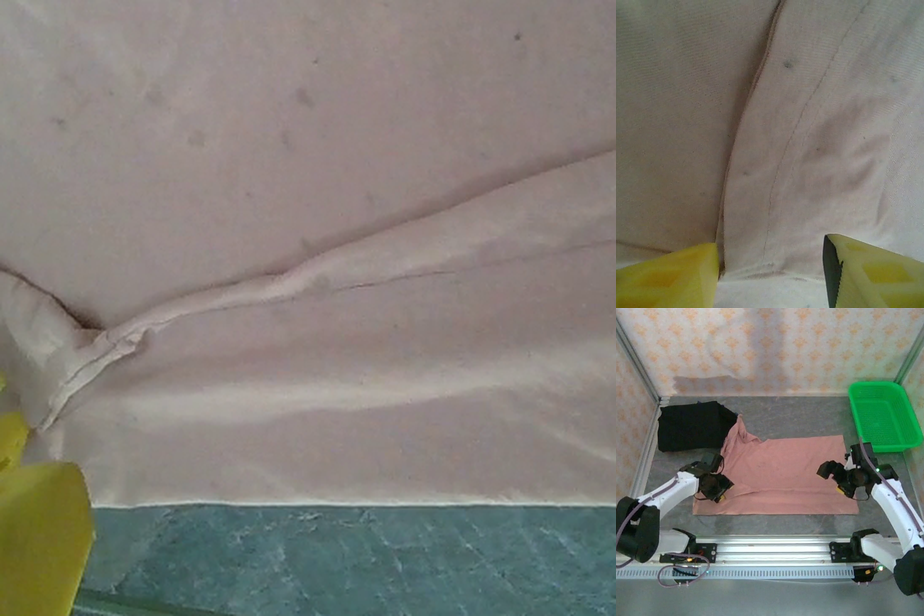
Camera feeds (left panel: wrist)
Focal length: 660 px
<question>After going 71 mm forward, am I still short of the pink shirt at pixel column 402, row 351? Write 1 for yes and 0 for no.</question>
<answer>1</answer>
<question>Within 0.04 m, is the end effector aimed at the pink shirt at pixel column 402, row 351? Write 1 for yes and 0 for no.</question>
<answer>0</answer>
